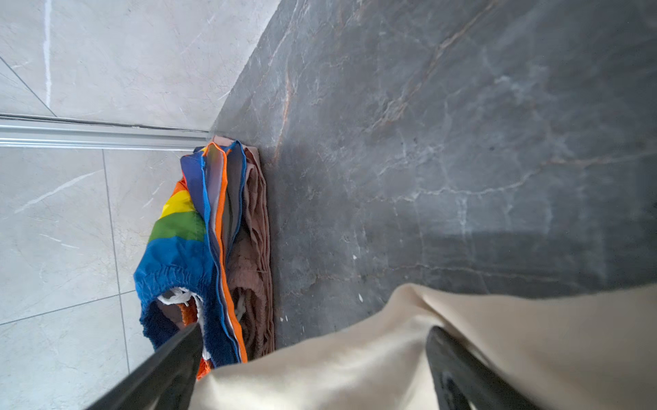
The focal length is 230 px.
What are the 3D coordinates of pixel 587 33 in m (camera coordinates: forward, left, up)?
(0.063, -0.075, 0.044)

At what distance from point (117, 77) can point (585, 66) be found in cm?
42.5

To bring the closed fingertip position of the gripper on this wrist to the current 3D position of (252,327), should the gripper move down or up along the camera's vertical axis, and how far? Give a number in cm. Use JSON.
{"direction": "down", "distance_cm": 7.9}

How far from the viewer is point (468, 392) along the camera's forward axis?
0.234 ft

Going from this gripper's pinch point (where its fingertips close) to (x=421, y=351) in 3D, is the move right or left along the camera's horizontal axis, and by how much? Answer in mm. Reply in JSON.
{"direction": "right", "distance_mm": 47}

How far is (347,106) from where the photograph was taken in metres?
0.139

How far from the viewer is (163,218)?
0.285 metres

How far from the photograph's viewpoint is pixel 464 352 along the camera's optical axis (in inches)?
3.04

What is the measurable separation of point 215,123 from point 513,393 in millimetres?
433

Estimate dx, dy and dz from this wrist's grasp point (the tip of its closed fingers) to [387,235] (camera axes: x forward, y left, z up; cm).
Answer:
(3.0, -4.0, 3.5)

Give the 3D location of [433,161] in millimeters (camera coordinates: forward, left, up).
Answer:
(101, -52, 18)

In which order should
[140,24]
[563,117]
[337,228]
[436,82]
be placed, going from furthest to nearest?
1. [140,24]
2. [337,228]
3. [436,82]
4. [563,117]

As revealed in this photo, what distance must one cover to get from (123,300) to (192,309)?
33.2 centimetres

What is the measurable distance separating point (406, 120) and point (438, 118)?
0.016 metres

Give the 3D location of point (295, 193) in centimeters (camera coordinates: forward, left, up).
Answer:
(19.9, 1.7, 0.9)

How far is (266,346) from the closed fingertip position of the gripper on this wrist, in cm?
21.3

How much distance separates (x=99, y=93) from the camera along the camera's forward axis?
1.089 feet

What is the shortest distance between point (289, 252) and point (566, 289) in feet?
0.593

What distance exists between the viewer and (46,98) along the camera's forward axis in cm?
32.7

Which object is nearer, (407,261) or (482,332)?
(482,332)

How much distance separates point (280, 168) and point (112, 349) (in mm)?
501

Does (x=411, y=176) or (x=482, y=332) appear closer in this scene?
(x=482, y=332)

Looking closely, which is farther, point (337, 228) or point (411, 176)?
point (337, 228)

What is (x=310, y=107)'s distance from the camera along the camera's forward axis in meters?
0.169

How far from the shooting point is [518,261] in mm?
80

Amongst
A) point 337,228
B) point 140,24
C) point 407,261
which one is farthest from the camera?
point 140,24

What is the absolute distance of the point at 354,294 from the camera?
0.151 meters
